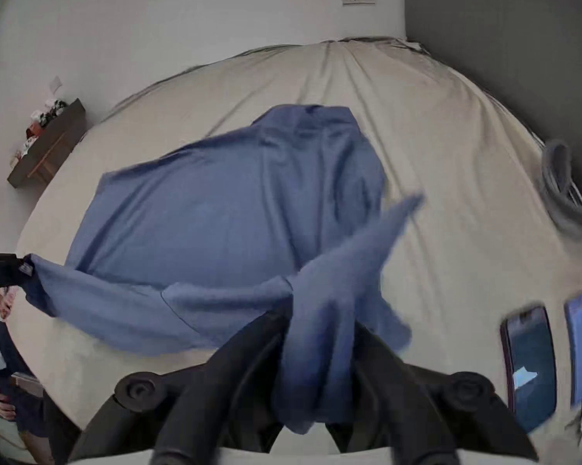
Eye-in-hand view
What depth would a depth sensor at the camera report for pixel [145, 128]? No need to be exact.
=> Roughly 23 inches
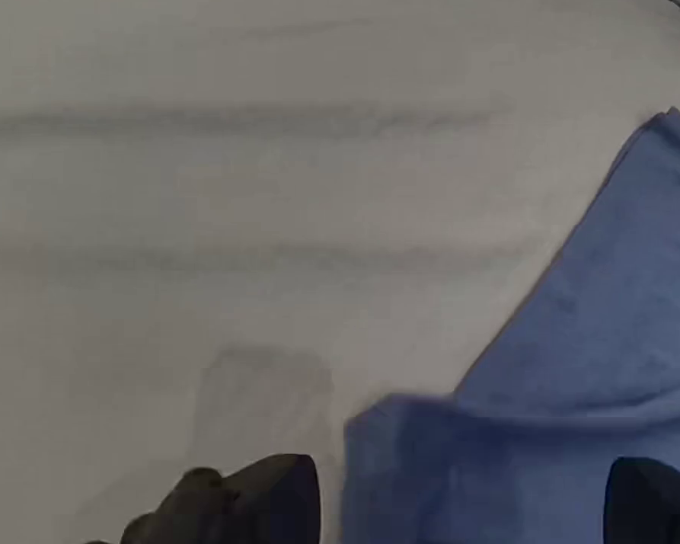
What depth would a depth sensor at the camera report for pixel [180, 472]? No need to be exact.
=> Roughly 6 inches
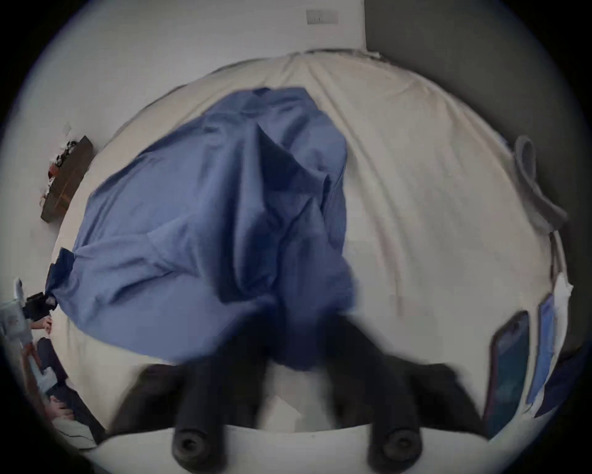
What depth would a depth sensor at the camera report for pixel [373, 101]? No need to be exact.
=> Roughly 7 inches
